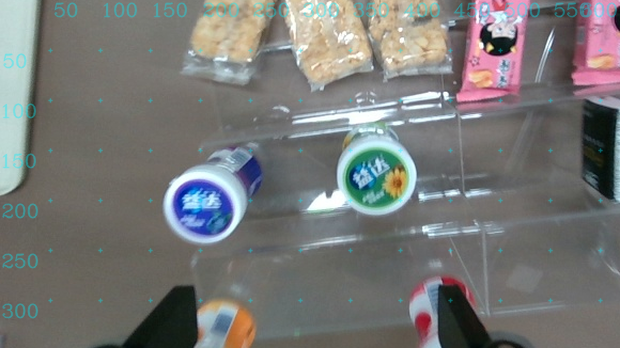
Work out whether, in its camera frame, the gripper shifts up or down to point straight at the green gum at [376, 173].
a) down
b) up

b)

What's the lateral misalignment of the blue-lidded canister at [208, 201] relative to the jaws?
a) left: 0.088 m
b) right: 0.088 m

a)

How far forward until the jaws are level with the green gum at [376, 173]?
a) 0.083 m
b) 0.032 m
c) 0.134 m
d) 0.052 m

c)

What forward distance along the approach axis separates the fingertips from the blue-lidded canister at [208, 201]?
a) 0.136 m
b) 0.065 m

a)

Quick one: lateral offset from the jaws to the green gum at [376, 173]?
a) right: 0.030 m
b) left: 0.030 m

a)

